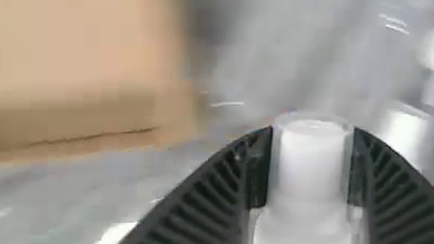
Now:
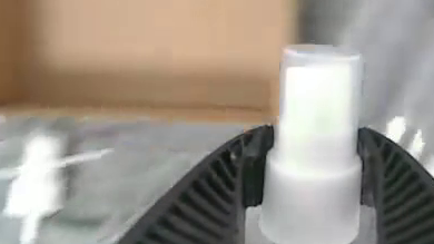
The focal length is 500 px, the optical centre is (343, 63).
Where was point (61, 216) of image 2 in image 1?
out of view
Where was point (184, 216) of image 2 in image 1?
on the gripper
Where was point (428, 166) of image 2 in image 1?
hidden
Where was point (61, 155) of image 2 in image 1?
out of view
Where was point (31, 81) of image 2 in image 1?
out of view
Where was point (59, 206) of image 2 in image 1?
out of view
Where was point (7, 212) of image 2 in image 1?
out of view
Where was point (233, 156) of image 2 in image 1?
on the gripper
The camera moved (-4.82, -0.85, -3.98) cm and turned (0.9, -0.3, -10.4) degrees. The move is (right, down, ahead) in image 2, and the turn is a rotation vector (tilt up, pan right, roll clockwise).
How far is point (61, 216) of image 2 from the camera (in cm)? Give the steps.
Match in image 1: out of view, so can't triangulate
Estimated depth ≈ 27.8 cm
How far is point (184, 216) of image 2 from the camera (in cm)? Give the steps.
Match in image 1: it moves with the camera, so can't triangulate
Estimated depth ≈ 9.7 cm
